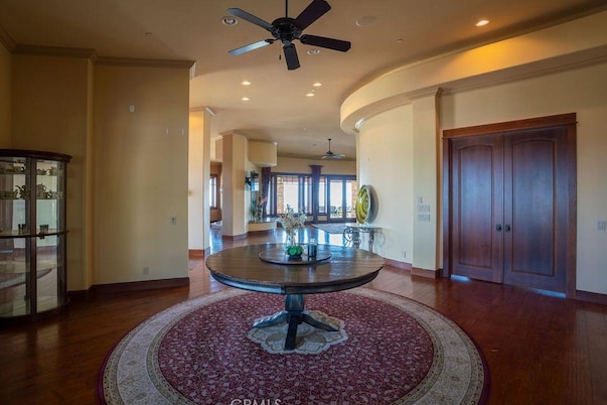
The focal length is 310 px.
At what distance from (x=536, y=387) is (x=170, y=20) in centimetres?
489

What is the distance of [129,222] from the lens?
14.8 ft

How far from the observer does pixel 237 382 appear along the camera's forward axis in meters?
2.23

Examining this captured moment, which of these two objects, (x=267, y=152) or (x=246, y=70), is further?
(x=267, y=152)

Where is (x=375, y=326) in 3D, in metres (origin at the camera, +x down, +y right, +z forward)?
(1.27, 0.74, 3.15)

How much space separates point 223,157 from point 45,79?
5.76 metres

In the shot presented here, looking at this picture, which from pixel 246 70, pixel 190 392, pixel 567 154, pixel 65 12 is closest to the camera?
pixel 190 392

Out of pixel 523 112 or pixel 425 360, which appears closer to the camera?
pixel 425 360

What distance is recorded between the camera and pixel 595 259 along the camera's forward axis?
151 inches

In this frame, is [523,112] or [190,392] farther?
[523,112]

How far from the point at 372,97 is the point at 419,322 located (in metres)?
3.91

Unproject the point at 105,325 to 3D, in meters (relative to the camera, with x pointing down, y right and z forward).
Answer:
(1.31, -2.12, 3.32)

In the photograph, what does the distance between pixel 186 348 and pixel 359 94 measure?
507cm

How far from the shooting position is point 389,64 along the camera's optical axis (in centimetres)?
500

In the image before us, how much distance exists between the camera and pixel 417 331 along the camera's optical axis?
3.05 m

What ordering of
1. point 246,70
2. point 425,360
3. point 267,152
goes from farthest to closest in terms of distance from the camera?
point 267,152 > point 246,70 > point 425,360

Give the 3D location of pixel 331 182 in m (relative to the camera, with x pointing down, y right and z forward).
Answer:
(-0.98, 1.40, 15.23)

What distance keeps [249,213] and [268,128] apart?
3.28 m

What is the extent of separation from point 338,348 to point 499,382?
1221 millimetres

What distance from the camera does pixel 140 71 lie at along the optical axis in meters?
4.54

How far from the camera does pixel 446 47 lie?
4407 mm

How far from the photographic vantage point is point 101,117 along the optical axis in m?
4.39

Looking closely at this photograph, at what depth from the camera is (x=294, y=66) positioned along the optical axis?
3.29 meters
